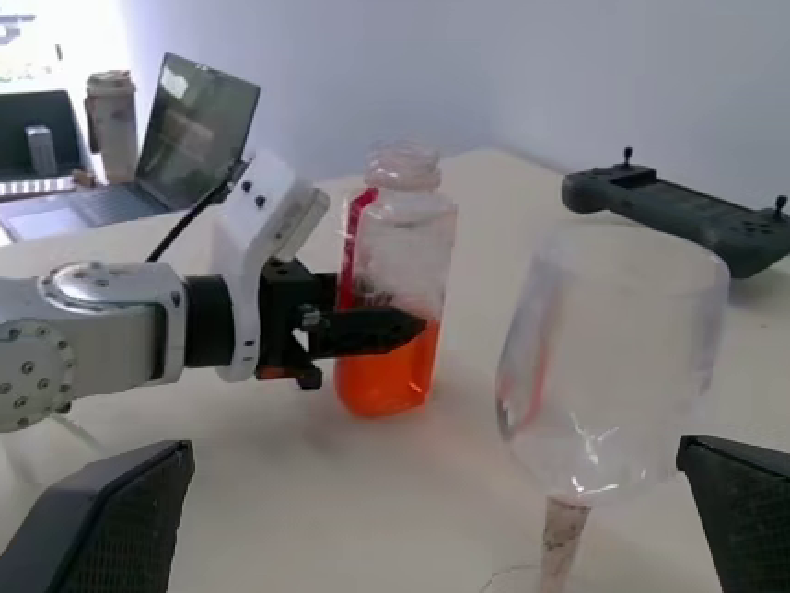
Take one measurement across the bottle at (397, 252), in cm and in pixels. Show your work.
True span ≈ 15.4 cm
Edges: (379, 417), (409, 144)
Span in the image = √((409 − 379)² + (417 − 144)²) = 275 px
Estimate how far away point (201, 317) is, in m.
0.360
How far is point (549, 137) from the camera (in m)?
0.862
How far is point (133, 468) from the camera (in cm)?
8.5
